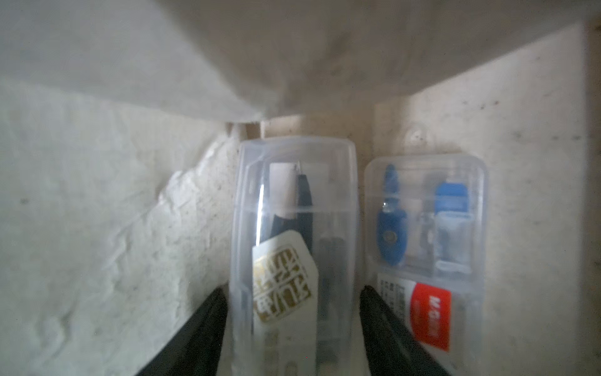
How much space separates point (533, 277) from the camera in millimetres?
75

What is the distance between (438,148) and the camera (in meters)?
0.082

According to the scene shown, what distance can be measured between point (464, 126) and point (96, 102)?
0.432 feet

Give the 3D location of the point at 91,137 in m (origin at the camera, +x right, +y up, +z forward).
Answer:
(-0.067, 0.014, 0.069)

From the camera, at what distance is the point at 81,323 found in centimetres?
7.4

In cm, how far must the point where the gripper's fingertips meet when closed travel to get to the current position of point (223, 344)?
3.3

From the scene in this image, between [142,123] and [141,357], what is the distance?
0.084 metres

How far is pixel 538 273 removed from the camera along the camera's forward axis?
0.245ft

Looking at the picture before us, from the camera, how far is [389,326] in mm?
71

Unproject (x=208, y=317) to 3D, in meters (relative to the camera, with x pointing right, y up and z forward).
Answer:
(-0.032, -0.046, 0.077)

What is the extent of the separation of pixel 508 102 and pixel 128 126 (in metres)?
0.137

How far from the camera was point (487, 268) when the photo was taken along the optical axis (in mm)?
79

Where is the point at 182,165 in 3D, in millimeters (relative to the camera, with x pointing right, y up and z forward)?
(-43, 6, 81)

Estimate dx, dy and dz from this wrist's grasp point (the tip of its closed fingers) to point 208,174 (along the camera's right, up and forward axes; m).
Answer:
(-0.035, 0.054, -0.011)

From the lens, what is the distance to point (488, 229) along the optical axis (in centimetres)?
7.8

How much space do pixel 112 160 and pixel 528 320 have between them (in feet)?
0.513

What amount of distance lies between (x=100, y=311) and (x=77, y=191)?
0.134 feet

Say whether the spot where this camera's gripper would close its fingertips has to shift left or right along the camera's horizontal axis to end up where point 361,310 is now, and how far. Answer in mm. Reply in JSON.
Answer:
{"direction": "right", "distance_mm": 29}

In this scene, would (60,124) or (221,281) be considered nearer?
(60,124)

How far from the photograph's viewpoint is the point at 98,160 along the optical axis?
71 mm

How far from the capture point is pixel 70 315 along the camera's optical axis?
0.072 metres
